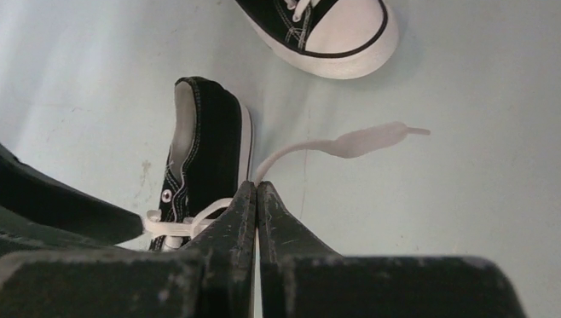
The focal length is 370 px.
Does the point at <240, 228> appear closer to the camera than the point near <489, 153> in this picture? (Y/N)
Y.
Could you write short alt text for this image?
A robot gripper pinches the white lace of a black sneaker, with another sneaker nearby.
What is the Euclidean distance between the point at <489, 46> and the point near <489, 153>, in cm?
8.4
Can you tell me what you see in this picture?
Two black sneakers with white soles are on a pale surface, and my dark gripper is holding a white shoelace from one of them.
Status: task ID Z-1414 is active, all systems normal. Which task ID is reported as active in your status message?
The active task ID is Z-1414.
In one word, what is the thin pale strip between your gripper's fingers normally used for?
Tying
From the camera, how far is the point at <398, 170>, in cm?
28.7
